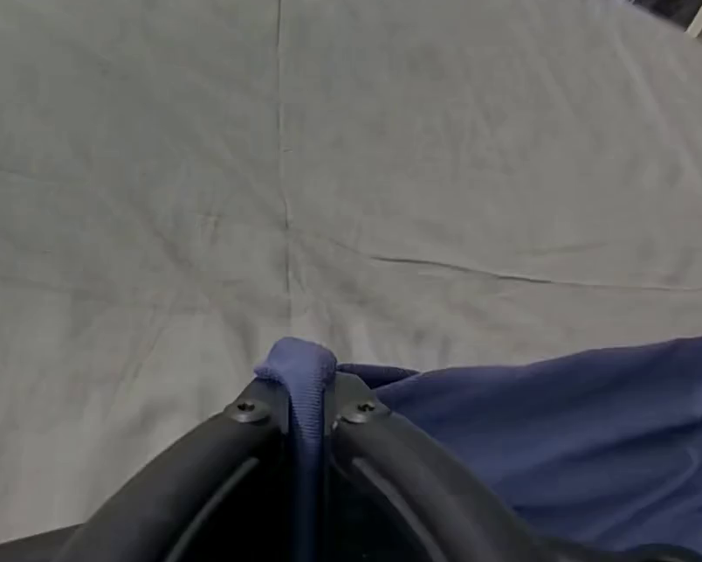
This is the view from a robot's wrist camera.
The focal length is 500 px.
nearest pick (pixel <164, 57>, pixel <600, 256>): Pixel <164, 57>
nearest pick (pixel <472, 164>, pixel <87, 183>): Pixel <87, 183>
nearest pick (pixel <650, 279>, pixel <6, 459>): Pixel <6, 459>
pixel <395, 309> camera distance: 29.4 centimeters
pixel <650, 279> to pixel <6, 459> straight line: 47.1 centimeters
